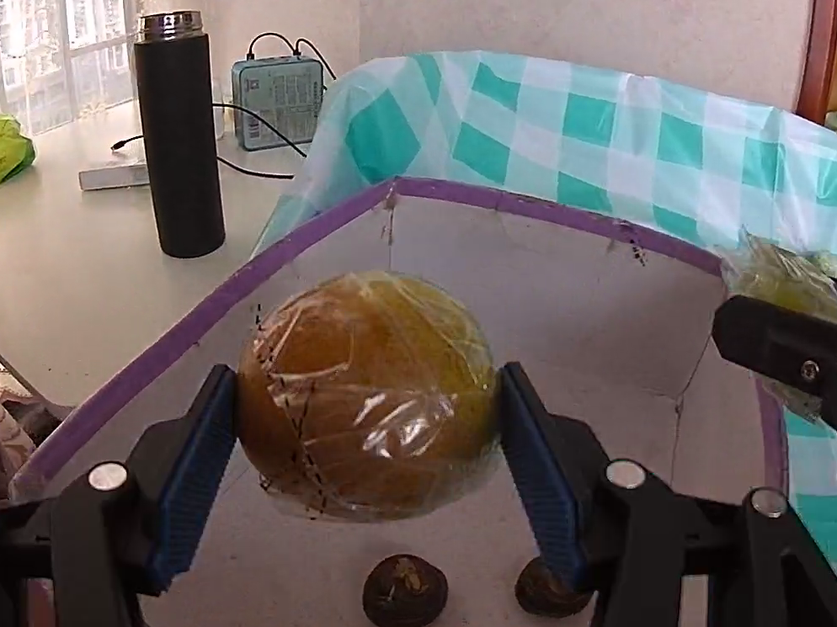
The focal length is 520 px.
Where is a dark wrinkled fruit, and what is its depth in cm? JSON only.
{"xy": [406, 590], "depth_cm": 20.1}
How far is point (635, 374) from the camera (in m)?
0.331
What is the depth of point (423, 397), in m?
0.097
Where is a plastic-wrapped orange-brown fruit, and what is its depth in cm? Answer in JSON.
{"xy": [364, 400], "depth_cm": 9.6}
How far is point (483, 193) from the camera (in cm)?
34.4
